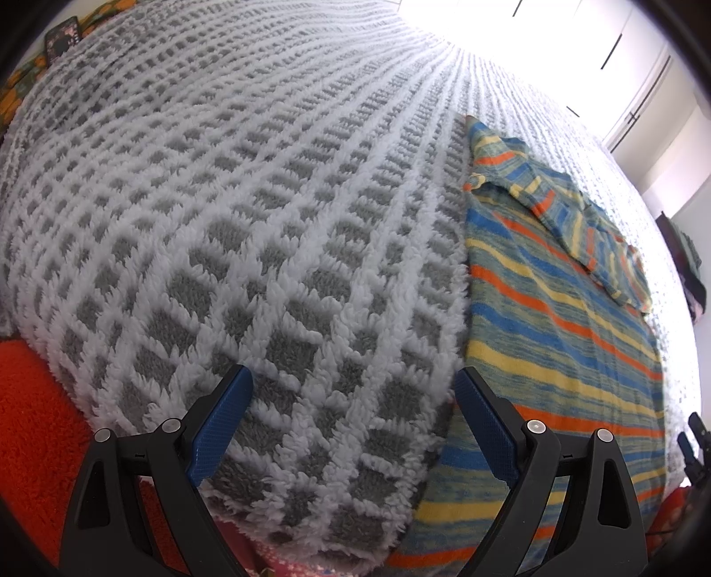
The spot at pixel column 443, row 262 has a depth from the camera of 17.3 centimeters.
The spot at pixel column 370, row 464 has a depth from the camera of 10.7 centimeters.
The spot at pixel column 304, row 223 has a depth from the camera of 16.2 centimeters.
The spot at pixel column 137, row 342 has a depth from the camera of 10.4 centimeters.
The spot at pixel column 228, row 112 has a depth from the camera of 21.3 centimeters.
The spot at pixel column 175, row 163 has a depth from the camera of 16.3 centimeters.
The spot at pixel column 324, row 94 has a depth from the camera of 26.8 centimeters.
